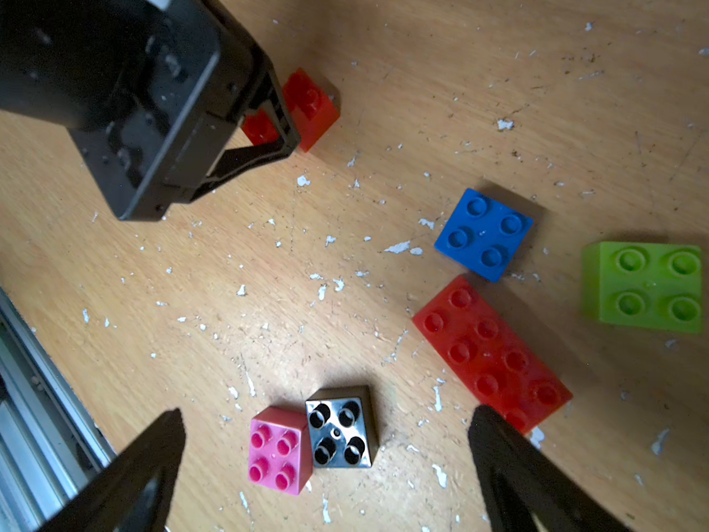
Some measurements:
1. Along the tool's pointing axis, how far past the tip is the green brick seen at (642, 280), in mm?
Still 47 mm.
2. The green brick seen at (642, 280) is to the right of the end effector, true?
yes
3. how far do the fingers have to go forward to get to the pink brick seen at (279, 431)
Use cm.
About 5 cm, forward only.
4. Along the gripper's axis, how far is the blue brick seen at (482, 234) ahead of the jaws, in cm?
It's 7 cm.
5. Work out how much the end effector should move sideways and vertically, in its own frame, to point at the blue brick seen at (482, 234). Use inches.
It's 3 in right and 1 in up.
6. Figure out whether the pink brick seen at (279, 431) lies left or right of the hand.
My answer: left.
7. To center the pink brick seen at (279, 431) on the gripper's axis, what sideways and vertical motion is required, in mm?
It's 21 mm left and 76 mm down.
